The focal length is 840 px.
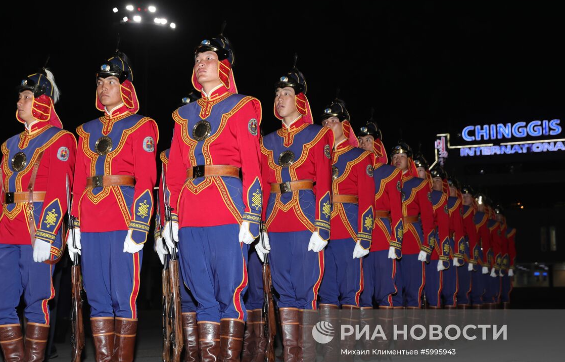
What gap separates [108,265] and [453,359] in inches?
158

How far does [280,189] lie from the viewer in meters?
7.45

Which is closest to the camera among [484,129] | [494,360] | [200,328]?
[200,328]

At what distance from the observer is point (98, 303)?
6.29 meters

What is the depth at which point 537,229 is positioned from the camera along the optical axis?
53757mm

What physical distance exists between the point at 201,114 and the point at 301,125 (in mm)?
1522

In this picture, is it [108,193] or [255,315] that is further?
[255,315]

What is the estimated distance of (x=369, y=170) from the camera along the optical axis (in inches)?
337

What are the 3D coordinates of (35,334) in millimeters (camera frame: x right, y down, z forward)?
(-1923, 1199, 6545)

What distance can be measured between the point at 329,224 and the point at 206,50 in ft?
6.13

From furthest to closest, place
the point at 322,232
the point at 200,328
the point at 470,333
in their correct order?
the point at 470,333, the point at 322,232, the point at 200,328

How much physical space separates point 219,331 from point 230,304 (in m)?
0.22

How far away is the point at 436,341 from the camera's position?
1117 cm

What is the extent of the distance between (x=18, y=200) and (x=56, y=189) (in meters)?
0.35

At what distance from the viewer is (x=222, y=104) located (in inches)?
246

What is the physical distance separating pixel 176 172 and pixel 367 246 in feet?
8.35

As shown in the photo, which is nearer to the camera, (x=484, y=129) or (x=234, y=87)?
(x=234, y=87)

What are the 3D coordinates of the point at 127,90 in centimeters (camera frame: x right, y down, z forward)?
(-126, -74, 683)

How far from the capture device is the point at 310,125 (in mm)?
7545

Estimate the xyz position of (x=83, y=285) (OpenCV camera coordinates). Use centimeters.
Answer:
(-151, 79, 639)

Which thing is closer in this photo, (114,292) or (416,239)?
(114,292)

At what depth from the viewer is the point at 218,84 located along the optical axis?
6.41 meters

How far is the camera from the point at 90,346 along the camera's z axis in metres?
10.9
